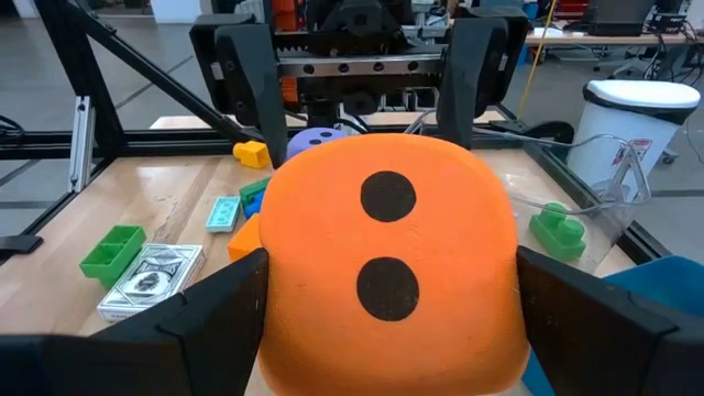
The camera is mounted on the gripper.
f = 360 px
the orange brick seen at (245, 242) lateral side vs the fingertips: Left
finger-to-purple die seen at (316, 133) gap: 41 cm
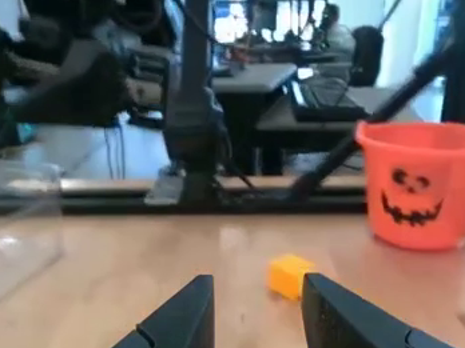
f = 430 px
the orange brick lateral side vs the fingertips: Right
